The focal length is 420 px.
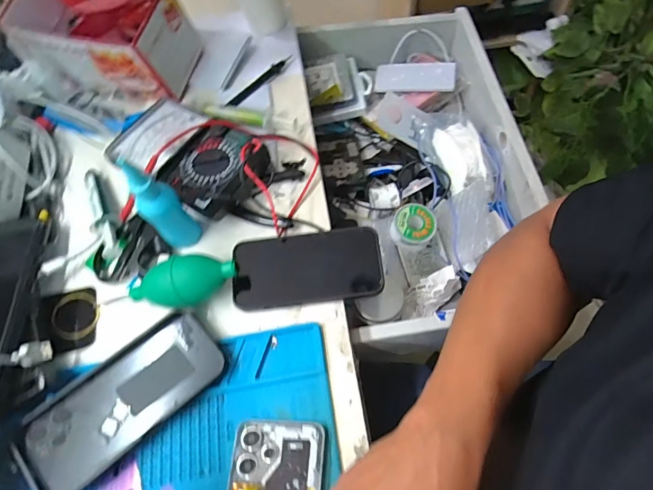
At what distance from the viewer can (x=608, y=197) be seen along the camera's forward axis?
1.030 ft

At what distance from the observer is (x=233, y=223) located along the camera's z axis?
18.49 inches

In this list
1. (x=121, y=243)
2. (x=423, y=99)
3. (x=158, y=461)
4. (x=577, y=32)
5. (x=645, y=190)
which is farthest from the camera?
(x=577, y=32)

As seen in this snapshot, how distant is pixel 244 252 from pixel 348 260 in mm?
111

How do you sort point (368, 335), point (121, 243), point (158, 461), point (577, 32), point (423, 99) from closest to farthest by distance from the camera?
1. point (158, 461)
2. point (368, 335)
3. point (121, 243)
4. point (423, 99)
5. point (577, 32)

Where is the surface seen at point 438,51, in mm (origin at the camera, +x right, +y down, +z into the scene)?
(182, -307, 673)

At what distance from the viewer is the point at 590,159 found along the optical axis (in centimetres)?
98.9

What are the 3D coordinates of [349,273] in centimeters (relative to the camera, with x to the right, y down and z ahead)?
(2.5, 2.9, 42.3)

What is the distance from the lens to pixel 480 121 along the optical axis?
59.8cm

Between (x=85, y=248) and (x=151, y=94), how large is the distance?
0.702 feet

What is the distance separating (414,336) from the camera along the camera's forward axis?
43.2 centimetres

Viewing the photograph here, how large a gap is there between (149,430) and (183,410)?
0.097 feet

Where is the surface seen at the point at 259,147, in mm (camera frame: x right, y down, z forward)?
(-68, -102, 462)

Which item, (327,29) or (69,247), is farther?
(327,29)

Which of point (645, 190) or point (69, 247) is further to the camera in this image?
point (69, 247)

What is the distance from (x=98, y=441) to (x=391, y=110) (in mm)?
501

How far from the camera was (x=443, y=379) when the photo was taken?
31.3 centimetres

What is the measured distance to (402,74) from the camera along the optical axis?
642mm

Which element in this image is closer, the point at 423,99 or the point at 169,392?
the point at 169,392

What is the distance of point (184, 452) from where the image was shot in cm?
37.0

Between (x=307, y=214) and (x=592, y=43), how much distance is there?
817mm

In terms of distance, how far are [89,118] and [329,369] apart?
0.422 meters

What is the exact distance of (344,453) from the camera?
352 millimetres
